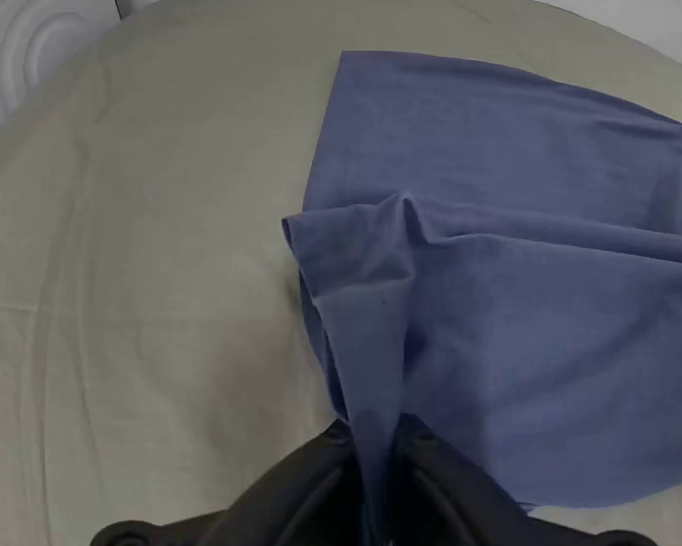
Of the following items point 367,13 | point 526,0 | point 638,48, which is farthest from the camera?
point 526,0

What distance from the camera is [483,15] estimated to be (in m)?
0.407

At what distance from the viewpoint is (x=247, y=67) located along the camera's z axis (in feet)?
0.941

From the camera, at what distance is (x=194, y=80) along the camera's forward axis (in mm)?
284

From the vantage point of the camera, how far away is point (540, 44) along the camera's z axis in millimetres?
336

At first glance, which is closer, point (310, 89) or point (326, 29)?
point (310, 89)

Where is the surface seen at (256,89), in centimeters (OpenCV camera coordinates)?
(-7.5, -15.6, 25.8)

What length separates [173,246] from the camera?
17.7 centimetres

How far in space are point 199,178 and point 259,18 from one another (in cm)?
37.2

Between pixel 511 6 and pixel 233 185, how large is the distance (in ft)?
2.315

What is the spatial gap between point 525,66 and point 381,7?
26.1 centimetres

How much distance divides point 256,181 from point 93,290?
120 millimetres

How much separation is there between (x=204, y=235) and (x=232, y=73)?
20.3 cm

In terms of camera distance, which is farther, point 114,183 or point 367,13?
point 367,13

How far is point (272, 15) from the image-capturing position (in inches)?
15.74

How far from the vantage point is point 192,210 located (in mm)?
189

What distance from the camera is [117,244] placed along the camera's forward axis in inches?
7.19

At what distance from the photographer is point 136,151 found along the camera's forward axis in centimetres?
22.9

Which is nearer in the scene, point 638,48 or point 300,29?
point 300,29

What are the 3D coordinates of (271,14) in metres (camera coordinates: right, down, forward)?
(-0.116, -0.386, 0.405)

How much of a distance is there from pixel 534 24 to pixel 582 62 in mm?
175

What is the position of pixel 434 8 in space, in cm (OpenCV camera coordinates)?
(13.7, -43.0, 41.8)

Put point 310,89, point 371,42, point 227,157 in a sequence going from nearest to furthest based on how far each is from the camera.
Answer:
point 227,157 < point 310,89 < point 371,42
